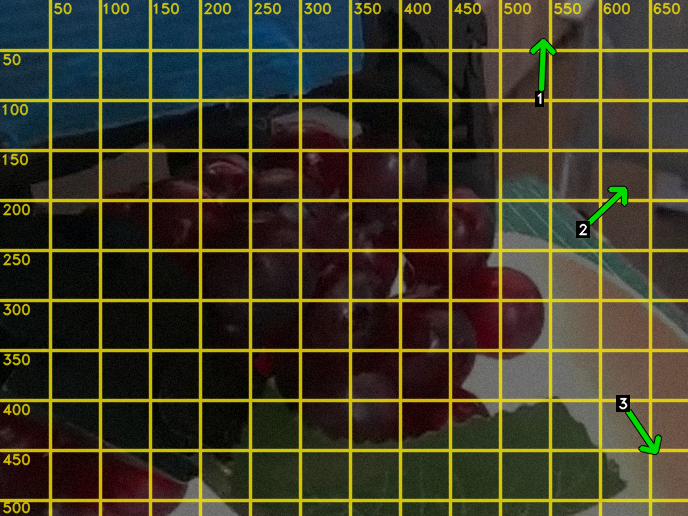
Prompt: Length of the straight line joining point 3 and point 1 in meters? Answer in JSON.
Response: {"answer_m": 2.64}

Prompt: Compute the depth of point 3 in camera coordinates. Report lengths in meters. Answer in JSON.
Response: {"answer_m": 0.25}

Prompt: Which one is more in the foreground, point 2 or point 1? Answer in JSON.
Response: {"answer": "point 2"}

